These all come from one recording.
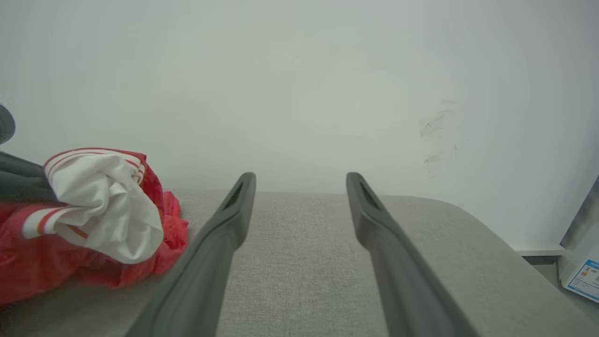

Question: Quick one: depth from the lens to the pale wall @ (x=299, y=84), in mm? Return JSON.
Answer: {"value_mm": 536}

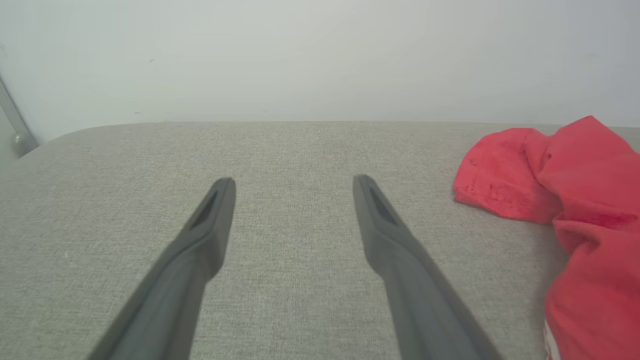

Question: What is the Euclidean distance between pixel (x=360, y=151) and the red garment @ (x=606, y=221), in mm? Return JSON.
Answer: {"value_mm": 221}

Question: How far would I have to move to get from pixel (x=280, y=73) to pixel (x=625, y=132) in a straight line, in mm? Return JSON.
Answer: {"value_mm": 575}

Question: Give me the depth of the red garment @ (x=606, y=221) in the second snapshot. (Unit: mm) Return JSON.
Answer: {"value_mm": 190}

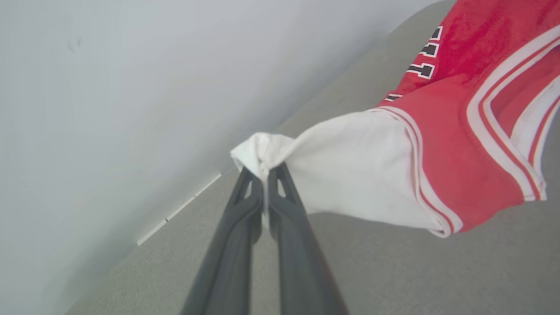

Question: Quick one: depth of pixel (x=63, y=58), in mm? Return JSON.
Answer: {"value_mm": 317}

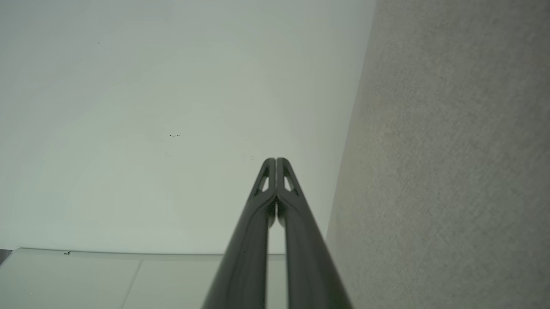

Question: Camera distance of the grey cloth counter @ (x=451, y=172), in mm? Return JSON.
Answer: {"value_mm": 157}

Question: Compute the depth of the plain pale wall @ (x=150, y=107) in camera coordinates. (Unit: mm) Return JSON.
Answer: {"value_mm": 541}

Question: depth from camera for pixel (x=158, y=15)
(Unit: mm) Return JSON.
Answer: {"value_mm": 458}

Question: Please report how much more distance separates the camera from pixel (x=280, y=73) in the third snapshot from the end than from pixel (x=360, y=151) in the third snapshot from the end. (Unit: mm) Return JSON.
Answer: {"value_mm": 220}

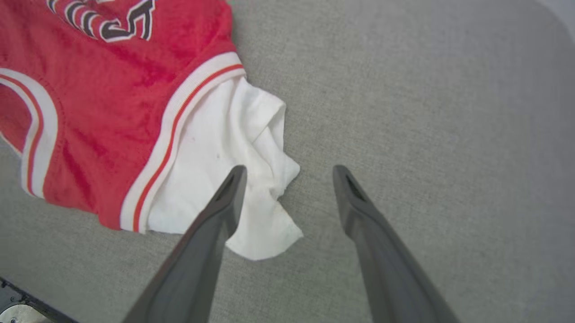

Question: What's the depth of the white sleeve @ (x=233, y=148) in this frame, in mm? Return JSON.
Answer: {"value_mm": 153}

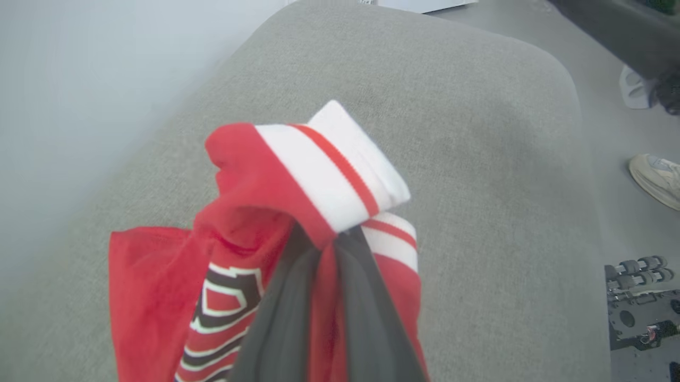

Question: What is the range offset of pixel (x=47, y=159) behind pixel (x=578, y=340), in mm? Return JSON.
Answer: {"value_mm": 135}

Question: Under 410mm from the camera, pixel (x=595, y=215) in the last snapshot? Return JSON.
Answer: {"value": true}

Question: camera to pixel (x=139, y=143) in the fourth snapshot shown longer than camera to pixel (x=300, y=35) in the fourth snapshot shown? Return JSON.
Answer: {"value": true}

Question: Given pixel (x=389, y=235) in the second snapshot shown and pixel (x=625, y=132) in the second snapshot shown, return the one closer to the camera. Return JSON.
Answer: {"value": "pixel (x=389, y=235) in the second snapshot shown"}

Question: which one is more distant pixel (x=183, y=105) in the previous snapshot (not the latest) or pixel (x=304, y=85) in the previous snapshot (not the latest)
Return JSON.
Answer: {"value": "pixel (x=304, y=85) in the previous snapshot (not the latest)"}

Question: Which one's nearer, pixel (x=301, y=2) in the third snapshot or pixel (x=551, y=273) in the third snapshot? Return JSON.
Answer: {"value": "pixel (x=551, y=273) in the third snapshot"}

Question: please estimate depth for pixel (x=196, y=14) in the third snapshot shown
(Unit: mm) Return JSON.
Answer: {"value_mm": 400}

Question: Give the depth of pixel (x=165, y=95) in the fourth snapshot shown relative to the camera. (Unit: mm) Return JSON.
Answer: {"value_mm": 529}

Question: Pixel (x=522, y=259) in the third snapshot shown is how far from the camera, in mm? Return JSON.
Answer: {"value_mm": 311}

